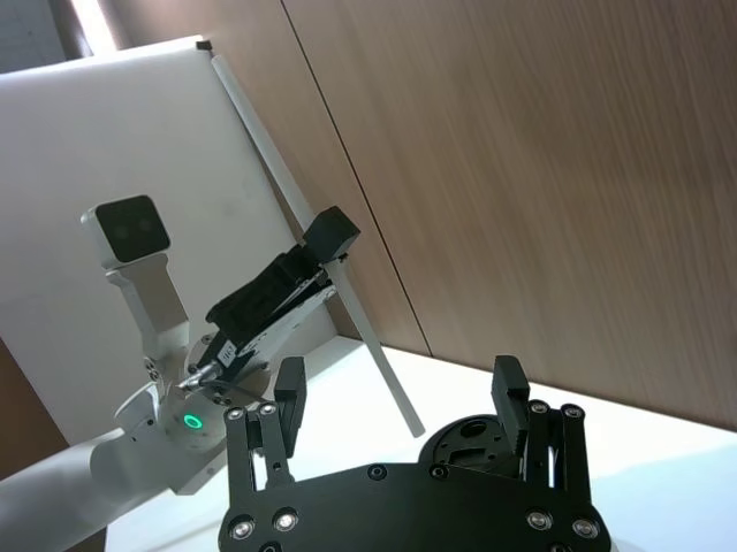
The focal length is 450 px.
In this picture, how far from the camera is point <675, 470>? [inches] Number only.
12.3

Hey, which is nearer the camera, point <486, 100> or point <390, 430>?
point <486, 100>

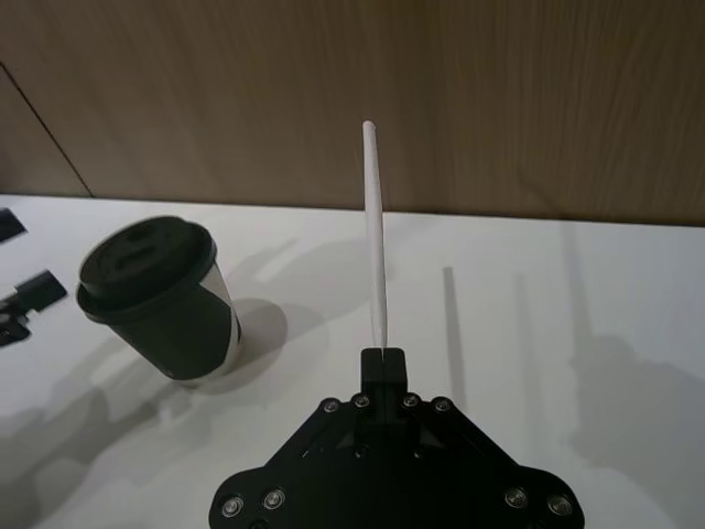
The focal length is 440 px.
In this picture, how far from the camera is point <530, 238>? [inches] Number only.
15.0

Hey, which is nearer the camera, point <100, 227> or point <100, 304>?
point <100, 304>

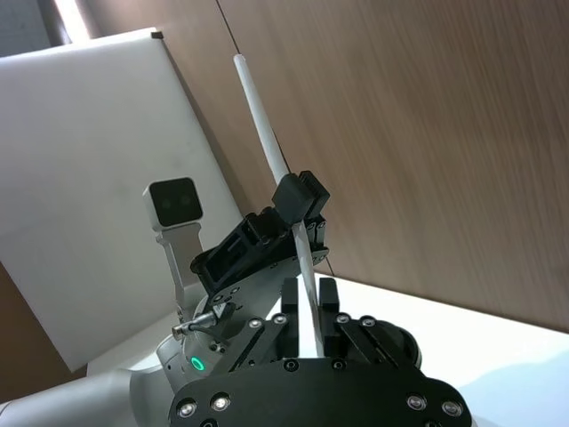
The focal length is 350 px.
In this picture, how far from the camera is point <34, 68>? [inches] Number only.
24.8

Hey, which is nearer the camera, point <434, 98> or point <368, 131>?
point <434, 98>

